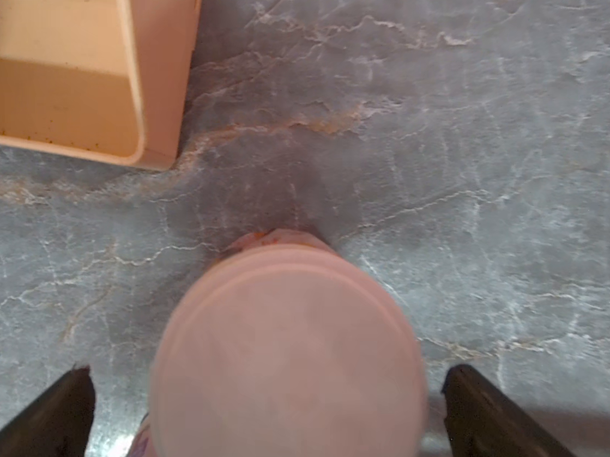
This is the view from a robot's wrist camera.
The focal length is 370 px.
**Identify whether the end effector should move up or down in the wrist image to point at the lidded small can at pixel (288, 362).**
up

